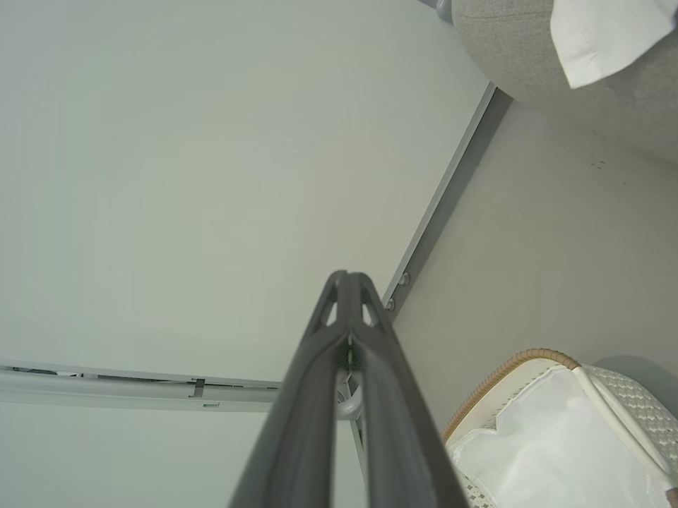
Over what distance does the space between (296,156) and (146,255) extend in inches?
14.61

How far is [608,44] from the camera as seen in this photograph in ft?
0.612

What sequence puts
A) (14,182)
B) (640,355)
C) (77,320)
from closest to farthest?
(640,355), (14,182), (77,320)

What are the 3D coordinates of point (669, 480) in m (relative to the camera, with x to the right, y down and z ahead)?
(0.249, 0.171, 0.248)

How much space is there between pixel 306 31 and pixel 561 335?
62.0cm

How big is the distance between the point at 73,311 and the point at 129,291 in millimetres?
134

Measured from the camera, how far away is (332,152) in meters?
0.672

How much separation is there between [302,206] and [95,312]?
0.519 metres

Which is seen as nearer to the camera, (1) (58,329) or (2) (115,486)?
(2) (115,486)

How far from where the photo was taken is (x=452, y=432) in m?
0.487

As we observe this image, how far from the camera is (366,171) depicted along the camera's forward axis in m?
0.703

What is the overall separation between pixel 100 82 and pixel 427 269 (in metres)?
0.754

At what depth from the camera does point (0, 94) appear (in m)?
0.511

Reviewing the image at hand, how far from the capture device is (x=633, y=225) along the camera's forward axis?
0.447m

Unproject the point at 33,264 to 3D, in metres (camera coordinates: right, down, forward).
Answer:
(-0.606, 0.020, 0.669)

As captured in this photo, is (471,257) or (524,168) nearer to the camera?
(524,168)

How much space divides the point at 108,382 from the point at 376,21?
948mm

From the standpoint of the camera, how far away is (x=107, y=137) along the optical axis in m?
0.579

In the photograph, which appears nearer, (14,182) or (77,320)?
(14,182)

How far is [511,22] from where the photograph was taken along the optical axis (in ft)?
0.877

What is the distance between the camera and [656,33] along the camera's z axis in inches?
6.29

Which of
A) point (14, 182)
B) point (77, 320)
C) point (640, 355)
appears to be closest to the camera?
point (640, 355)

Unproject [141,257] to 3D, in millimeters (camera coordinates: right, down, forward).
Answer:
(-407, 7, 711)
